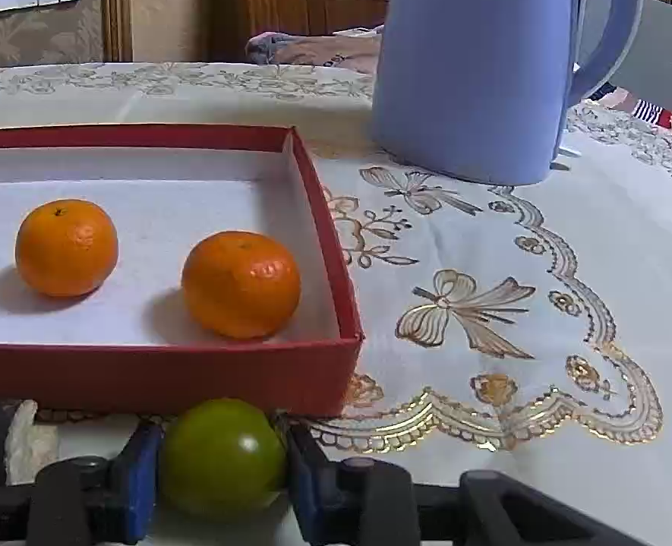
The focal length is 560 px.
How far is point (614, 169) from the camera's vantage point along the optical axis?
46.5cm

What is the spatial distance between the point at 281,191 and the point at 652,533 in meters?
0.251

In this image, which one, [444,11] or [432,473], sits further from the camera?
[444,11]

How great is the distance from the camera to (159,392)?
0.531 feet

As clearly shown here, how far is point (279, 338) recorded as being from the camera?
0.690 ft

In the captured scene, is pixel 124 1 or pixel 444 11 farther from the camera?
pixel 124 1

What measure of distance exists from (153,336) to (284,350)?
0.221ft

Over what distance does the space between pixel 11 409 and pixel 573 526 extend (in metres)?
0.131

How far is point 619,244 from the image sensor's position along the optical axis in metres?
0.332

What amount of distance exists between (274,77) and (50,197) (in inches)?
13.47

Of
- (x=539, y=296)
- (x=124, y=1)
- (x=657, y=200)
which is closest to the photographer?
(x=539, y=296)

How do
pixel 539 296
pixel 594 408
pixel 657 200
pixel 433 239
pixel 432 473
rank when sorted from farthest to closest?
pixel 657 200 > pixel 433 239 > pixel 539 296 > pixel 594 408 > pixel 432 473

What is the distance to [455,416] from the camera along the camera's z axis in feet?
0.629

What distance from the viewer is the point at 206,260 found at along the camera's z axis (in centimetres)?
20.1

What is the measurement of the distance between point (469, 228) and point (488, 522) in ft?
0.825

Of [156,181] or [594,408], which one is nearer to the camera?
[594,408]

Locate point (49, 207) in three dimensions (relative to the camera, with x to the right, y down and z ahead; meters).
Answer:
(-0.114, -0.028, 0.206)

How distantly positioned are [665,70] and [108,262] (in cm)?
359.7

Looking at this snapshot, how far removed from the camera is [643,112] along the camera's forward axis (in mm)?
1928

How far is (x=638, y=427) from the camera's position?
0.196m

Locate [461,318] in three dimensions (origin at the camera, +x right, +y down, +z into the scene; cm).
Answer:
(5.5, 1.9, 24.2)

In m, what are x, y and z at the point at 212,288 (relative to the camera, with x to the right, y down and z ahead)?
(-0.043, 0.005, 0.197)

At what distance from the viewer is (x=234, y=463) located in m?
0.117
